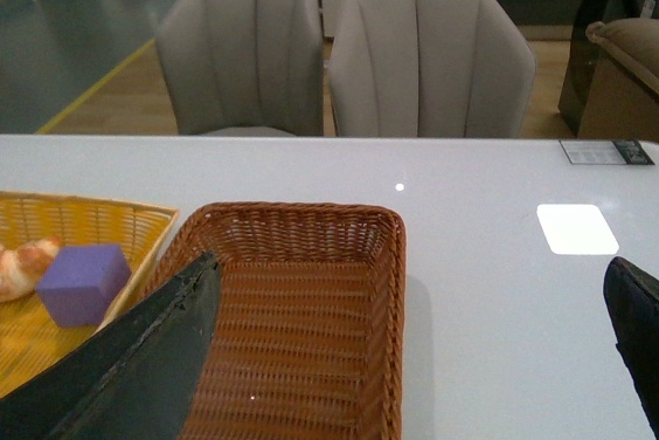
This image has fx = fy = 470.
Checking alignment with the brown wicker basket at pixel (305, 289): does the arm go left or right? left
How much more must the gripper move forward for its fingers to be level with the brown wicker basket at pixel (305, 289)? 296 millimetres
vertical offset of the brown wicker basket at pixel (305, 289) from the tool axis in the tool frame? down: 302 millimetres
